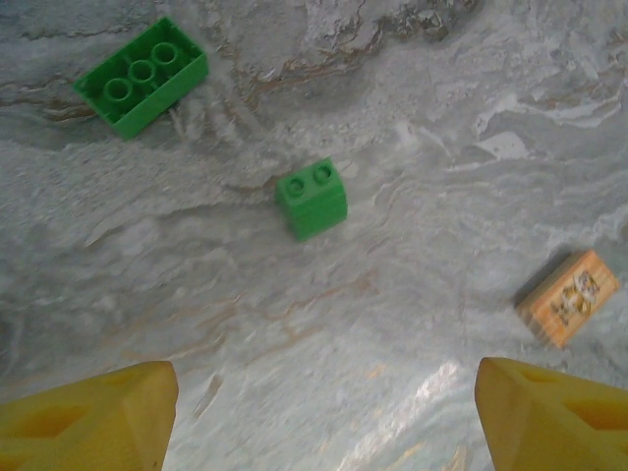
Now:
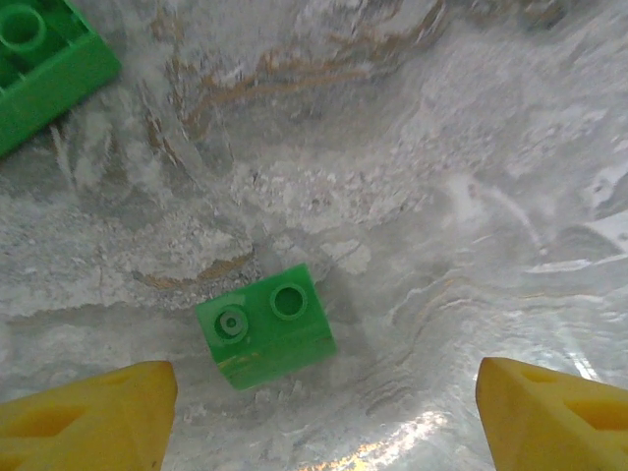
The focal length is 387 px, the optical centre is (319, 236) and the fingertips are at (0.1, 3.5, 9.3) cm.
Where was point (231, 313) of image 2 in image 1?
[295, 181]
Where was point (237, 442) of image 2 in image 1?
[296, 275]
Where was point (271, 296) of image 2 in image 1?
[315, 171]
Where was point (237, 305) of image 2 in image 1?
[298, 178]
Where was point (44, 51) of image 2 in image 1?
[176, 64]
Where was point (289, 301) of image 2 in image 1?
[324, 174]
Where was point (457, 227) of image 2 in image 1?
[404, 149]
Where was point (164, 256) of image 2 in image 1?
[242, 175]
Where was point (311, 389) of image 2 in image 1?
[334, 243]
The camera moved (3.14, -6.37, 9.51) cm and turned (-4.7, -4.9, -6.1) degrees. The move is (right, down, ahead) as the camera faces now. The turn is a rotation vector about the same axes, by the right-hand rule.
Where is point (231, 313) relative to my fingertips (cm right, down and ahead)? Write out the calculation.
In image 1: (295, 181)
Lens distortion: small
With the camera's turn undone = (295, 181) rotated by (4.7, 4.9, 6.1) degrees = (336, 148)
Parallax in y = 148 - 313 = -165 px
Pixels from centre = 148 - 236 = -88 px
Depth = (focal length · move down - pixels from centre · move ahead) / parallax = (387 · (-6.37) - (-88) · 9.51) / (-165) = (-2465.19 - (-836.88)) / (-165) = -1628.31 / (-165) = 9.9 cm
Right of the camera = (x - centre x) · depth / focal length = (231 - 319) · 9.9 / 387 = -2.3 cm
Down from the camera = (y - centre y) · depth / focal length = (313 - 236) · 9.9 / 387 = 2.0 cm
Offset = (right, down, depth) - fingertips = (-2.3, 2.0, 9.9) - (0.1, 3.5, 9.3) = (-2.4, -1.5, 0.6) cm
Between the fingers? maybe
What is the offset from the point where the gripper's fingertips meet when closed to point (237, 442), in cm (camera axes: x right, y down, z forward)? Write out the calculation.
In image 1: (296, 275)
Lens distortion: small
With the camera's turn undone = (296, 275) rotated by (4.7, 4.9, 6.1) degrees = (327, 242)
Parallax in y = 242 - 442 = -200 px
Pixels from centre = 242 - 236 = 6 px
Depth = (focal length · move down - pixels from centre · move ahead) / parallax = (387 · (-6.37) - 6 · 9.51) / (-200) = (-2465.19 - 57.06) / (-200) = -2522.25 / (-200) = 12.6 cm
Right of the camera = (x - centre x) · depth / focal length = (237 - 319) · 12.6 / 387 = -2.7 cm
Down from the camera = (y - centre y) · depth / focal length = (442 - 236) · 12.6 / 387 = 6.7 cm
Offset = (right, down, depth) - fingertips = (-2.7, 6.7, 12.6) - (0.1, 3.5, 9.3) = (-2.8, 3.2, 3.3) cm
Between the fingers? no
